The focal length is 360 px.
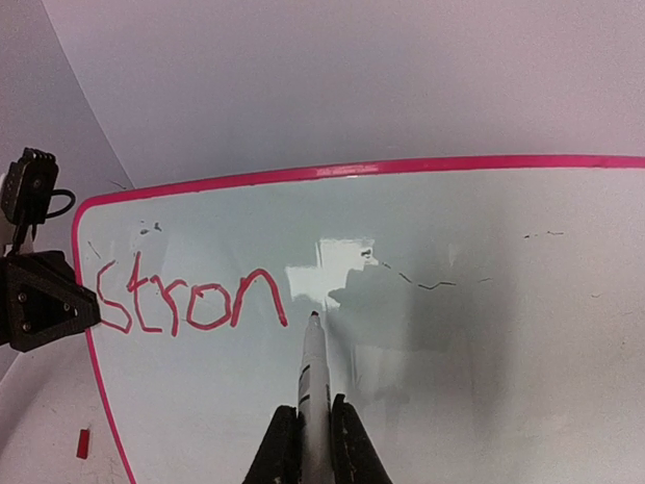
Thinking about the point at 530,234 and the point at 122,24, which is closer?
the point at 530,234

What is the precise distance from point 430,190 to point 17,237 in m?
0.28

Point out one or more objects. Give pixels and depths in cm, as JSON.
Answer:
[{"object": "marker", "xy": [313, 358], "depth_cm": 11.6}, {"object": "whiteboard", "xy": [529, 344], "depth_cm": 14.4}]

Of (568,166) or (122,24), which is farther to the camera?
(122,24)

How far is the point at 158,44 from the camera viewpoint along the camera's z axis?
1.661ft

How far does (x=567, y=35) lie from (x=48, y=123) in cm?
89.8

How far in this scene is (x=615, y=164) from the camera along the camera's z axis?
0.422 ft

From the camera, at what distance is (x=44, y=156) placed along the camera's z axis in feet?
0.66

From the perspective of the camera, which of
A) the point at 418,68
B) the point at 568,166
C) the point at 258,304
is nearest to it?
the point at 568,166

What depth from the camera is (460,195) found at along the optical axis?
0.15 m

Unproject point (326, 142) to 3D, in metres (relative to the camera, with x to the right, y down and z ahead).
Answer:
(0.006, -0.159, 0.556)

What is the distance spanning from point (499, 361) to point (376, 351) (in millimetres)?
60

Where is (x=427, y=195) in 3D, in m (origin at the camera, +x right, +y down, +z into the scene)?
(0.046, -0.020, 0.152)

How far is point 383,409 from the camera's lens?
0.16 m

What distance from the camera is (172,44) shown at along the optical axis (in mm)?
500

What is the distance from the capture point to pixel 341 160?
57.1 cm

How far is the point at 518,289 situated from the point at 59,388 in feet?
1.97

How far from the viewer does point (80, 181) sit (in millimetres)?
662
